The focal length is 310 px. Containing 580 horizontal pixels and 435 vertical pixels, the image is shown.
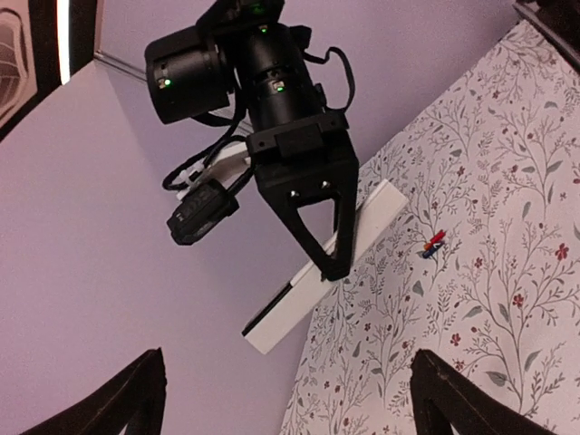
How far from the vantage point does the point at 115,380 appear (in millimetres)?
70

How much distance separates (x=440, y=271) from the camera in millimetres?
413

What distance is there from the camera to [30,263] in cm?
50.3

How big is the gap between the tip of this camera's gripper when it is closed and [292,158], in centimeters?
12.1

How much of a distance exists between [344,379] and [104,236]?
57.9 cm

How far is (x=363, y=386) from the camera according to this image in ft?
1.422

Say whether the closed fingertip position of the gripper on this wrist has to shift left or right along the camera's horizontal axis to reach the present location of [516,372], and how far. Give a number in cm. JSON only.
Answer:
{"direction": "right", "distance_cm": 23.4}

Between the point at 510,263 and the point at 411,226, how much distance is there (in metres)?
0.238

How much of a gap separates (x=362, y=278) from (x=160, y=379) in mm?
554

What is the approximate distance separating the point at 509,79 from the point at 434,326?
435 millimetres

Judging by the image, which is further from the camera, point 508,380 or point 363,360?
point 363,360

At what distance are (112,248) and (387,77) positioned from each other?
2.507ft

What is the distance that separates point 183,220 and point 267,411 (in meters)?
0.580

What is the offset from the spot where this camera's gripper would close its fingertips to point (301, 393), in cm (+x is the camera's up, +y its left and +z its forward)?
(-33.4, -2.9, 49.1)

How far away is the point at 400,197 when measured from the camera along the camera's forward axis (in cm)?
19.6

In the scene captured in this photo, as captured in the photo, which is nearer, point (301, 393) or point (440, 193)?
point (440, 193)

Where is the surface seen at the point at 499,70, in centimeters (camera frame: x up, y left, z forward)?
(26.7, -39.7, 44.2)

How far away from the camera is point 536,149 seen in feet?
1.045

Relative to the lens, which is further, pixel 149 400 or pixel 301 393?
pixel 301 393

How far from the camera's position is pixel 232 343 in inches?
24.94

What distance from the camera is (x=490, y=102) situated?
1.457ft

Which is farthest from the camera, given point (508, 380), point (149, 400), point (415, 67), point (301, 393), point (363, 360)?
point (415, 67)

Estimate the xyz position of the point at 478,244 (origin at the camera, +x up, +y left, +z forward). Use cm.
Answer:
(-4.2, -26.0, 36.6)

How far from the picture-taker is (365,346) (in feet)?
1.596

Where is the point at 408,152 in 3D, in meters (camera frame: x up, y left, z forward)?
(0.138, -0.277, 0.663)

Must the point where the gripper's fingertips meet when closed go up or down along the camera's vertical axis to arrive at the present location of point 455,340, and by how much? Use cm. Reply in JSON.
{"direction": "down", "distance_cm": 10.7}

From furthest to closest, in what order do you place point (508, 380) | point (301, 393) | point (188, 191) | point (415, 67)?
point (415, 67)
point (301, 393)
point (508, 380)
point (188, 191)
